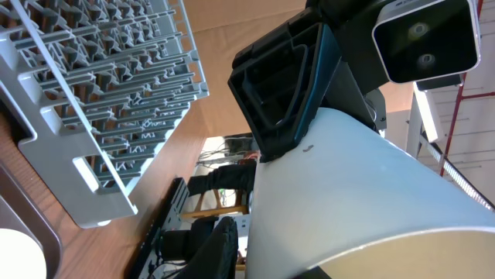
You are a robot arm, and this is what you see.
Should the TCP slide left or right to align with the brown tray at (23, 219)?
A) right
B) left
B
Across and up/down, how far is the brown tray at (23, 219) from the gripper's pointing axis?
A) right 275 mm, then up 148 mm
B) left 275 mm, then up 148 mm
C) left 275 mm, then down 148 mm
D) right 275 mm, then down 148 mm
C
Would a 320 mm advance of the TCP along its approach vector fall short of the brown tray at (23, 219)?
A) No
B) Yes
A
